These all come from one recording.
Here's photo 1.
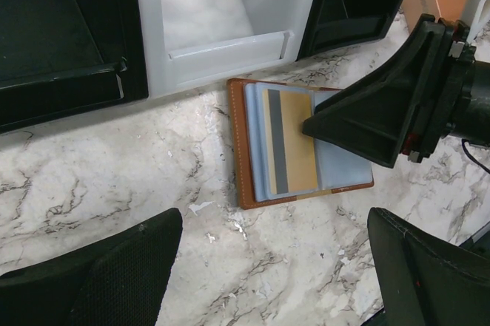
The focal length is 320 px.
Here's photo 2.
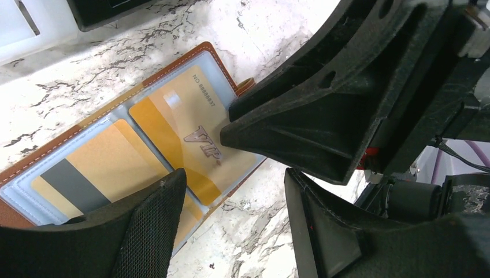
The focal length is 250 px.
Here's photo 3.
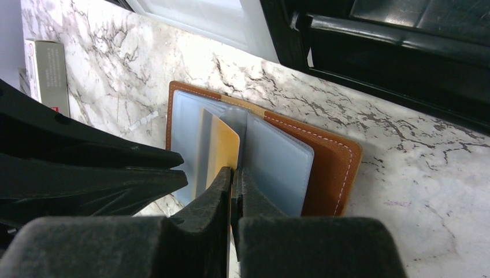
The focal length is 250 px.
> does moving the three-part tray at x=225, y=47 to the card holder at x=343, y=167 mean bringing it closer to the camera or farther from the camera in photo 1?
farther
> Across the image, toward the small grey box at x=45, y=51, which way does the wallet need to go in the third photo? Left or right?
left
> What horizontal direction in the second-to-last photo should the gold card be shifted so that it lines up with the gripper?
right
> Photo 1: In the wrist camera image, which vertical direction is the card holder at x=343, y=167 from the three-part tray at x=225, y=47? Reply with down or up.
down
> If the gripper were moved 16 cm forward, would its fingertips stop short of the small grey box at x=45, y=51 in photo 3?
yep
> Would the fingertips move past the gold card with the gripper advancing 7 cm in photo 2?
yep
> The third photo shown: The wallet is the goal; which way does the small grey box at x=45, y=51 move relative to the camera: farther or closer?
closer
